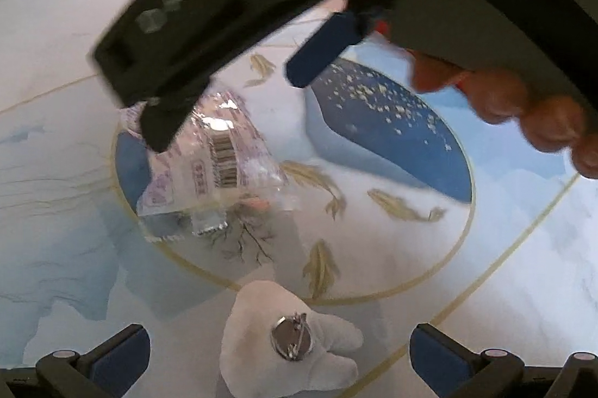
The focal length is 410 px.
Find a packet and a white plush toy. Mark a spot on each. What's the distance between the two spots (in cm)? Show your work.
Packet: pixel (209, 168), depth ≈ 18.6 cm
White plush toy: pixel (285, 347), depth ≈ 15.5 cm
Gap in the image plane ≈ 8.2 cm
Depth gap = 18.6 - 15.5 = 3.1 cm
Straight-line distance = sqrt(gap in the image plane^2 + depth gap^2) = sqrt(8.2^2 + 3.1^2) = 8.8 cm
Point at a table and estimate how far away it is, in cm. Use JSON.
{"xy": [13, 222], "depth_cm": 20.0}
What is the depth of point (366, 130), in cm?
28.3
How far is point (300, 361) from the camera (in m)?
0.156
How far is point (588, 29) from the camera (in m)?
0.073
